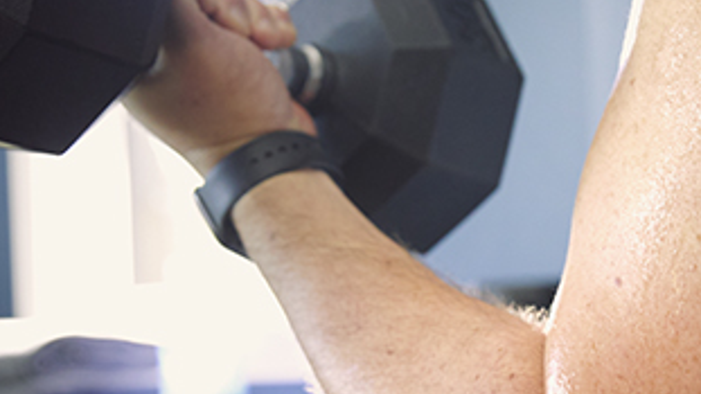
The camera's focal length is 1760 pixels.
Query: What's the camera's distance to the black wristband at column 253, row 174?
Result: 95 cm
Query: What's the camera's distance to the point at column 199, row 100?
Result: 97 cm
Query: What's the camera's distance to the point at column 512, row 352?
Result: 82 cm
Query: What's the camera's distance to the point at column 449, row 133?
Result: 114 cm
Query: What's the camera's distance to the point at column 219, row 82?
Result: 97 cm
